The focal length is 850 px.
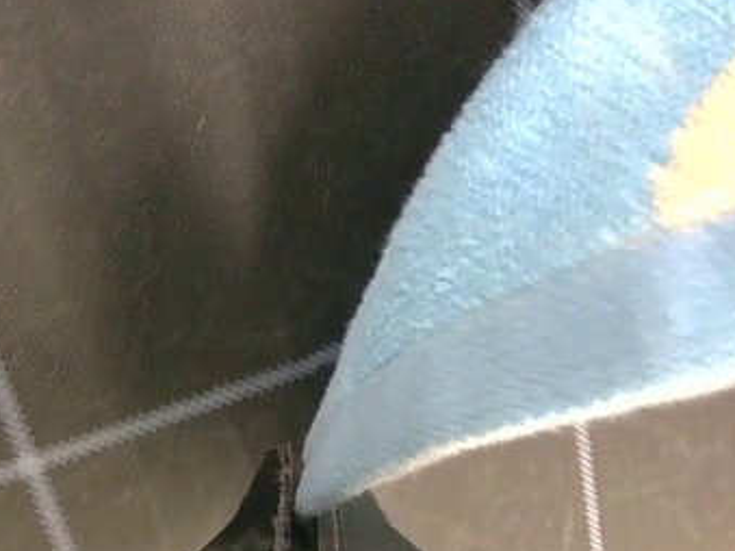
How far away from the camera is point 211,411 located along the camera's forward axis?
0.153m

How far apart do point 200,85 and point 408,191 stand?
42mm

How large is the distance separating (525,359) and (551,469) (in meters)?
0.096

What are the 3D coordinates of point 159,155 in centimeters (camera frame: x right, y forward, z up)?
(-3.5, 14.3, 2.0)

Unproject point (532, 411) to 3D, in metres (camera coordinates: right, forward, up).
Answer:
(0.019, 0.097, -0.016)

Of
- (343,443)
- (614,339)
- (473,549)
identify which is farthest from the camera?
(473,549)

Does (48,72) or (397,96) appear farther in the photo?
(397,96)

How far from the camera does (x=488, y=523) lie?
181 mm

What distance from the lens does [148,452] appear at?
15.0 centimetres

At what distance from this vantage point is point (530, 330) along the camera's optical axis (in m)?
0.099

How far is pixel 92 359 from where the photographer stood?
14.3cm

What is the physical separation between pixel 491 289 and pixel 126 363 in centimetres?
7.2

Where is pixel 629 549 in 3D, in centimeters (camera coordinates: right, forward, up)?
(6.2, 19.9, -6.5)

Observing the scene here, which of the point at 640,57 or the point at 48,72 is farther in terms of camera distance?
the point at 48,72

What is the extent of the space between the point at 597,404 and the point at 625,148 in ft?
0.096

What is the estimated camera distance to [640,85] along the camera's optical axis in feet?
0.330

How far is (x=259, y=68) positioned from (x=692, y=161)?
0.078 meters

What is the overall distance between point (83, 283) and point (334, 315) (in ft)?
0.150

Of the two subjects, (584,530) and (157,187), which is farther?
(584,530)

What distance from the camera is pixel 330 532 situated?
104 mm

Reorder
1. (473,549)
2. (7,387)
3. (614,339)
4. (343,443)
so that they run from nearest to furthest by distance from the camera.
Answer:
(614,339)
(343,443)
(7,387)
(473,549)

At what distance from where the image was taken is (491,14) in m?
0.162

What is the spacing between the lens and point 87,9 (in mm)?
136
